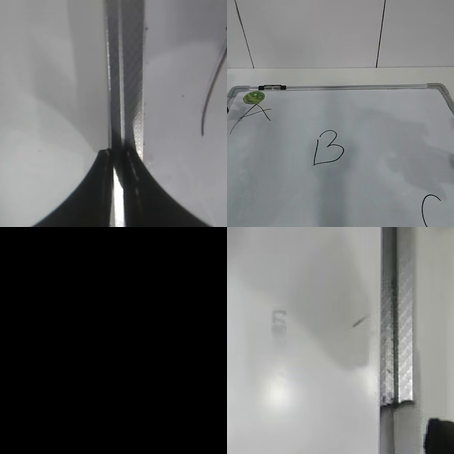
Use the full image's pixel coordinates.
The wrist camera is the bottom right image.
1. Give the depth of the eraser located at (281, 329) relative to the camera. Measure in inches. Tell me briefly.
About 5.7 in.
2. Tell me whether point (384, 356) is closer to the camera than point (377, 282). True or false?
false
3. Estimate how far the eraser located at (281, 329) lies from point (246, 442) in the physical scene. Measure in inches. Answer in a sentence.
They're about 1.7 in apart.
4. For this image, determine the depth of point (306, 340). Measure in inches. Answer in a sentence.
The depth is 5.8 in.
